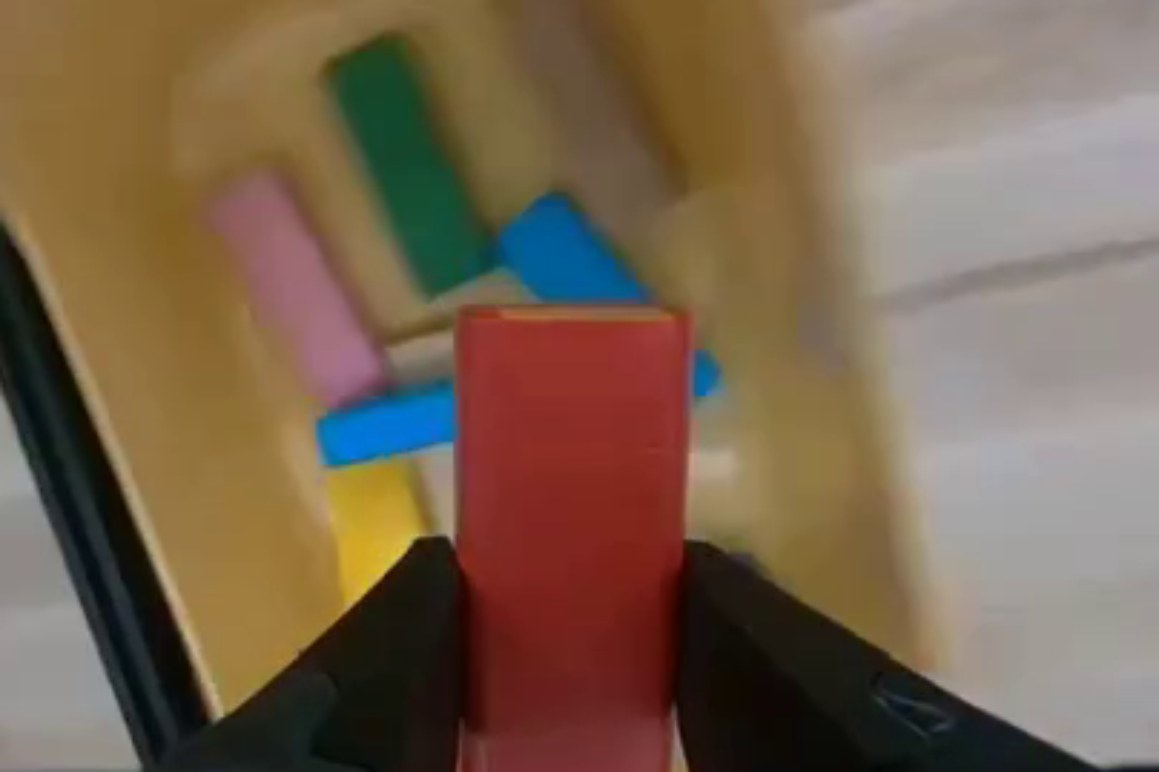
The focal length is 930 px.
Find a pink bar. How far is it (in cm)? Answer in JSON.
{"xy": [256, 216], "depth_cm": 29.1}
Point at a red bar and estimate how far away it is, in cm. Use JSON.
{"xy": [569, 368], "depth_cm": 8.9}
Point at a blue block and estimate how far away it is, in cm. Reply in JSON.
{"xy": [563, 259], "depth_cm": 27.0}
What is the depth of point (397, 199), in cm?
27.9
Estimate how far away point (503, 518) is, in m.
0.091
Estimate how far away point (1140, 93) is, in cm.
25.2
